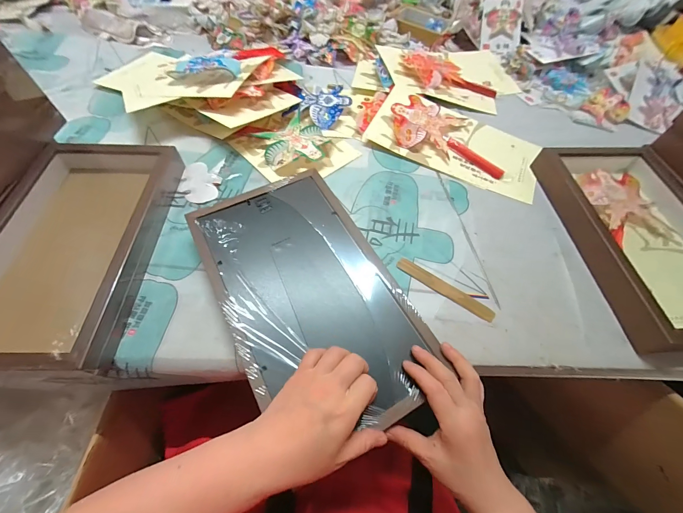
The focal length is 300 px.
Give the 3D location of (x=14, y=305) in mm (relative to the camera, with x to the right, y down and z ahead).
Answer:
(-456, 69, 418)

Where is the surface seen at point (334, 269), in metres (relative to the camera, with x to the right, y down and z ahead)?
(-0.009, 0.016, 0.385)

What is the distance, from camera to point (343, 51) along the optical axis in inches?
28.93

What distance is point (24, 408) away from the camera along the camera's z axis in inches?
19.25

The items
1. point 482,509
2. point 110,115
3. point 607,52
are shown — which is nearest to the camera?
point 482,509

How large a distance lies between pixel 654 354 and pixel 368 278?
37.6cm

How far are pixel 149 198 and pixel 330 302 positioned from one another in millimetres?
310

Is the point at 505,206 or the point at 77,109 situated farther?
the point at 77,109

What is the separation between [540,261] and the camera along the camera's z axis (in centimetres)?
45.2

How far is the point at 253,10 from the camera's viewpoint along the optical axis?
0.807 m

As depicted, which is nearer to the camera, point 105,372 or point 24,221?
point 105,372

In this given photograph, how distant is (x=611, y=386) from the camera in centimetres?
46.2

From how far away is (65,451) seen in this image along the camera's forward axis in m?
0.457

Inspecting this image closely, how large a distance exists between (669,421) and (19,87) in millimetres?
1038

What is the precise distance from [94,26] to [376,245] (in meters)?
0.962

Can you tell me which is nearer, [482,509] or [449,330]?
[482,509]

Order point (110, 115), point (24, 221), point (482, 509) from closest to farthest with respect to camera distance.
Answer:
point (482, 509) < point (24, 221) < point (110, 115)

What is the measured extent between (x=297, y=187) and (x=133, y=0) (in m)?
0.858

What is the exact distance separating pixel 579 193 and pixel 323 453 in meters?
0.536

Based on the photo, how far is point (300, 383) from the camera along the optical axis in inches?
11.01

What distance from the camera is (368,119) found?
0.599 metres

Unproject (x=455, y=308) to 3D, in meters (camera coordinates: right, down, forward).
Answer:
(0.156, 0.071, 0.410)

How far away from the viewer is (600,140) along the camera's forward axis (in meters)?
0.650
